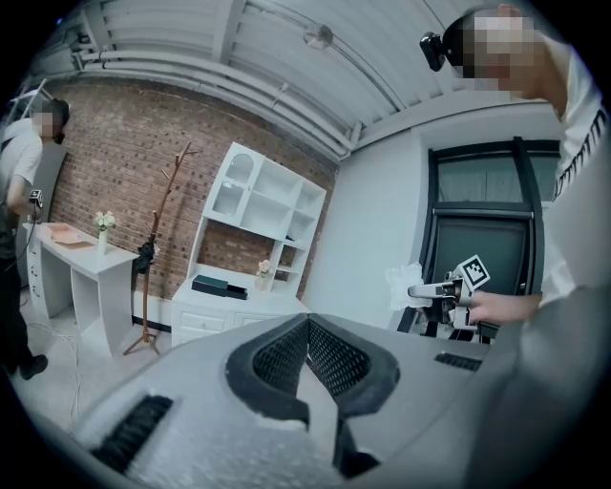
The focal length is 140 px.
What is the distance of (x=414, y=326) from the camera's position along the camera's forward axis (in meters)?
1.111

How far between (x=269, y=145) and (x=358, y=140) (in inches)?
42.85

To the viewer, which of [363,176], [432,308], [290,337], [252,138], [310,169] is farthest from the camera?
[310,169]

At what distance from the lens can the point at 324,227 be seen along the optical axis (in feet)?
6.203

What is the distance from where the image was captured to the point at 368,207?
1403 millimetres

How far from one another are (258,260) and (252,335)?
152.2cm

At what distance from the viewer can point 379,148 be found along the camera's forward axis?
56.23 inches

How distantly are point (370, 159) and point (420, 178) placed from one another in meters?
0.711

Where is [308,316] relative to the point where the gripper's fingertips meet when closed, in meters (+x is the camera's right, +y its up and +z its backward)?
(-0.006, -0.001, 0.007)

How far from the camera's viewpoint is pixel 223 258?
132.6 centimetres

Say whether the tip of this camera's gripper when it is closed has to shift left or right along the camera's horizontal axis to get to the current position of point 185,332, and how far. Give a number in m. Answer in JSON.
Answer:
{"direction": "left", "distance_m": 0.743}

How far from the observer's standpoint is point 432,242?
3.226 feet

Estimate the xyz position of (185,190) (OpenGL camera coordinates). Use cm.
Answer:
(-111.9, 50.5, -107.4)

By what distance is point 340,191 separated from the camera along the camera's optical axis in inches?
71.23

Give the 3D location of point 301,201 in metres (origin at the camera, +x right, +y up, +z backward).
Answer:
(-0.051, 0.495, -1.599)

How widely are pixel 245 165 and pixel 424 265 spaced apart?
1.695 metres

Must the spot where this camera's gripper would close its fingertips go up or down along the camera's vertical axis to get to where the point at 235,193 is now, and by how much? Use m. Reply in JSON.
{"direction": "up", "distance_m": 0.461}

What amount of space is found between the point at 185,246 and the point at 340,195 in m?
1.838

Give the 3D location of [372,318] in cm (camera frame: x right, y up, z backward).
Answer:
(55.7, -61.7, -106.3)

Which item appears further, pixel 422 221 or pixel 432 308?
pixel 422 221

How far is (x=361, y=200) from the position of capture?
1494mm

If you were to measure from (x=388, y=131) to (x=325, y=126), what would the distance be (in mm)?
702

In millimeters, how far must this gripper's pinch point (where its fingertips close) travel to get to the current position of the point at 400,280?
314

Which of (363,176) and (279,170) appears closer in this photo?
(279,170)

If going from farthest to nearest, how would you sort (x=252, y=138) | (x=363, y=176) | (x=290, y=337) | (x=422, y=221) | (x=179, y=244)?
1. (x=363, y=176)
2. (x=252, y=138)
3. (x=179, y=244)
4. (x=422, y=221)
5. (x=290, y=337)

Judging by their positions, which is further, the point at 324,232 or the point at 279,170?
the point at 324,232

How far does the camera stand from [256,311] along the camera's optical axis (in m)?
0.890
